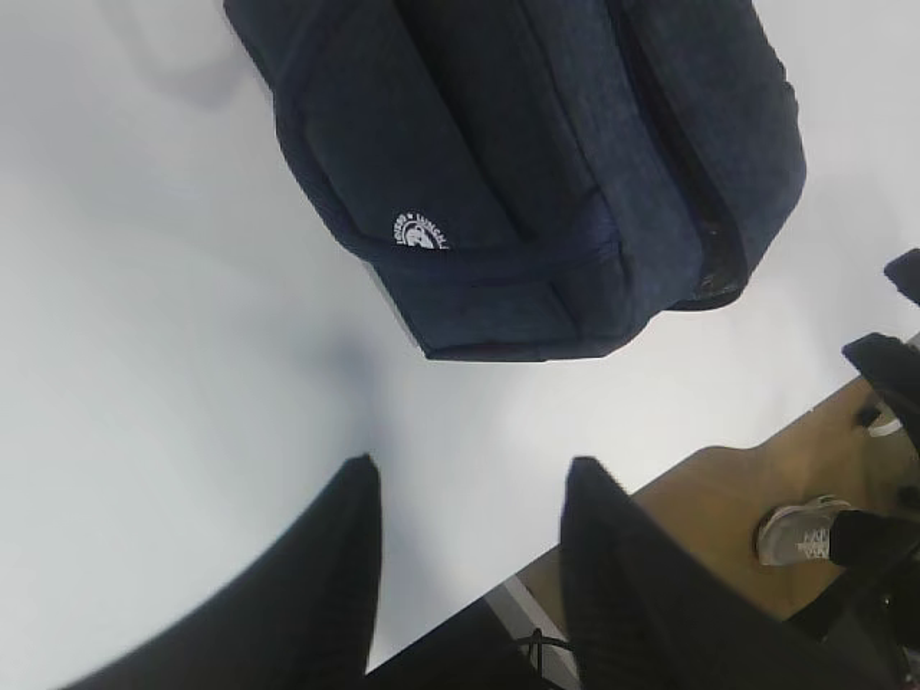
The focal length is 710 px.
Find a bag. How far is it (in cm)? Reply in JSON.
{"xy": [551, 173], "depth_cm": 25.0}
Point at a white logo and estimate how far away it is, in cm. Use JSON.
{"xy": [413, 230], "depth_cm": 29.5}
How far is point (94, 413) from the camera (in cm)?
33.6
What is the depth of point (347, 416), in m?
0.396
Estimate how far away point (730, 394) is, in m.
0.541
